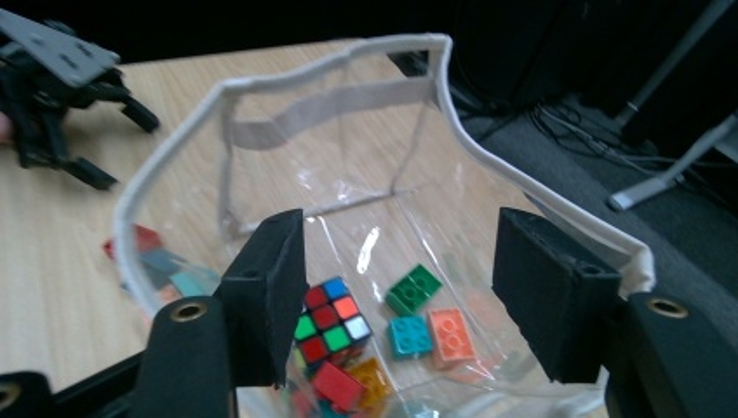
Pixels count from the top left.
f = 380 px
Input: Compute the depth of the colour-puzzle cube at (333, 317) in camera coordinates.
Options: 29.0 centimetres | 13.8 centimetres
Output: 29.0 centimetres
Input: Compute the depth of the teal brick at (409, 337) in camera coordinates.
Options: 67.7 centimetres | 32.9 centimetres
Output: 32.9 centimetres
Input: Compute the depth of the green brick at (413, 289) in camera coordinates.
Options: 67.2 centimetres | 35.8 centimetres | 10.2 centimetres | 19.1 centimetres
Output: 35.8 centimetres
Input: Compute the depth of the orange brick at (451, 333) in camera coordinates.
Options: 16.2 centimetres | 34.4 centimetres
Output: 34.4 centimetres
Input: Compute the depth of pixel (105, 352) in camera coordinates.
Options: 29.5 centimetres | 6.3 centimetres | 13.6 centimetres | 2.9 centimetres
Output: 29.5 centimetres
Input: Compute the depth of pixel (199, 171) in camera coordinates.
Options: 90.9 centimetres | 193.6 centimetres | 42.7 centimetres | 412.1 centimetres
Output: 42.7 centimetres
